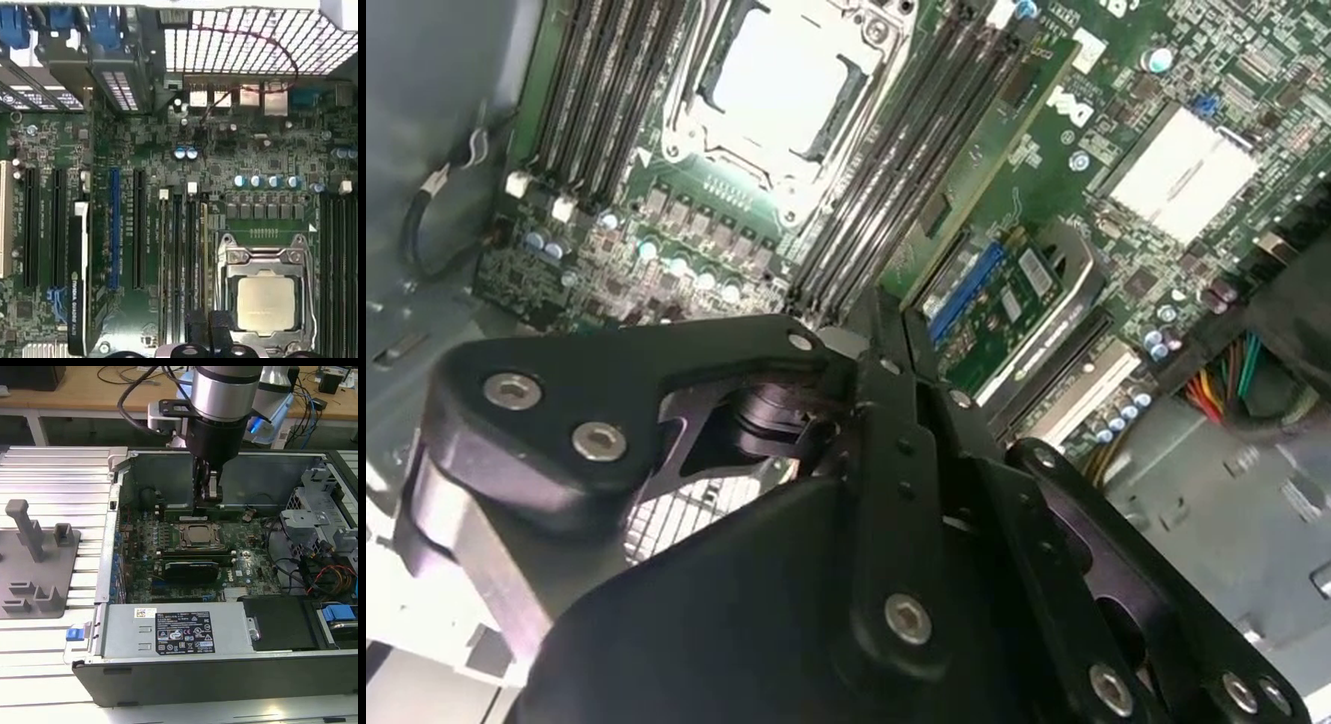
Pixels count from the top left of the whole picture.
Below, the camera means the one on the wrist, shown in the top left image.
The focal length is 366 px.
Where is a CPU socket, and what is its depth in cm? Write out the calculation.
Position in the image: (267, 302)
Edges: (214, 293), (313, 295)
Size in the image = √((313 − 214)² + (295 − 293)²) = 99 px
Physical size ≈ 7.6 cm
Depth = focal length × physical size ÷ size in the image = 366 × 7.6 ÷ 99 = 28.1 cm
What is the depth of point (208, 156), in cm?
28.3
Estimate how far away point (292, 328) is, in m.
0.28
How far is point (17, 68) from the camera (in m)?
0.19
